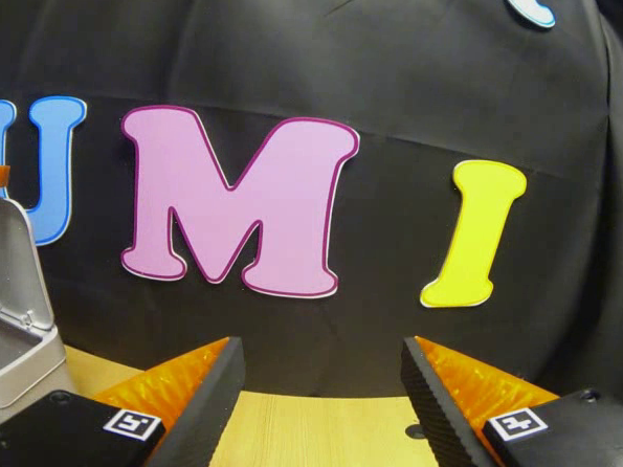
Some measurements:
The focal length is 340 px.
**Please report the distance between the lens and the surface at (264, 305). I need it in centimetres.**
approx. 54.5 cm

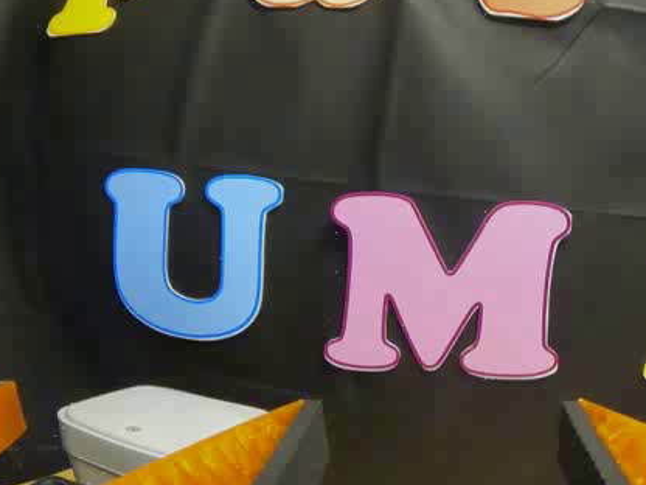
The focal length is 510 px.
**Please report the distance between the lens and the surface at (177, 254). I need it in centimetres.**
approx. 80.0 cm

